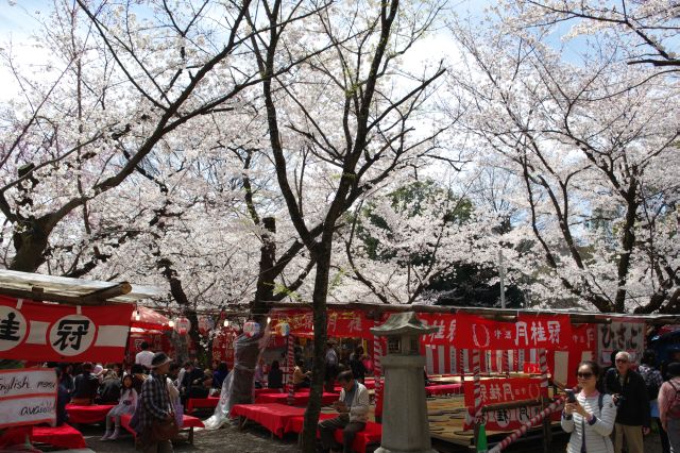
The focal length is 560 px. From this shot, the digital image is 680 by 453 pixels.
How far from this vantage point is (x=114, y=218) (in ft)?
51.0

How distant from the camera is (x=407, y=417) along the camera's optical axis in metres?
6.45

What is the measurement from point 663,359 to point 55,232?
54.5 ft

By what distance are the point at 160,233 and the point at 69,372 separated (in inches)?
172

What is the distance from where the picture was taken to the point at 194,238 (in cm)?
1767

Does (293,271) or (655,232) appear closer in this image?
(655,232)

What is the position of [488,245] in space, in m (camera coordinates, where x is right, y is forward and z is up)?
(6.80, 25.47, -0.85)

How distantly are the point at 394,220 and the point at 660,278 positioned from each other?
10.9 metres

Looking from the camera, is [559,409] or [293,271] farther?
[293,271]

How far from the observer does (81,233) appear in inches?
583

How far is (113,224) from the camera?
1491 cm

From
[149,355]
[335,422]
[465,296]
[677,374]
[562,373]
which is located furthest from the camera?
[465,296]

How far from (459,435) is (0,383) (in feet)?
24.6

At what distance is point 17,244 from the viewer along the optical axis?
10016 millimetres

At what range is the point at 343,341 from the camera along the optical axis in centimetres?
3347

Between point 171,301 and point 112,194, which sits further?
point 171,301

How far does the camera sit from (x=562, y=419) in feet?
17.6

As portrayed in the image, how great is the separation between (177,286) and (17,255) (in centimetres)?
836

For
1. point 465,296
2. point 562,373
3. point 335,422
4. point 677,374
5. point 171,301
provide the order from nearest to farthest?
1. point 677,374
2. point 335,422
3. point 562,373
4. point 171,301
5. point 465,296

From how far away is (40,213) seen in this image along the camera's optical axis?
12352 mm

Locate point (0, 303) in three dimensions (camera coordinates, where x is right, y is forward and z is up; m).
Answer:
(-3.92, 6.41, -0.89)

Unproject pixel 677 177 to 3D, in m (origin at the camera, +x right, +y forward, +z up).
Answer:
(9.71, 15.98, 1.42)

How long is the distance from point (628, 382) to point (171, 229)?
42.3ft
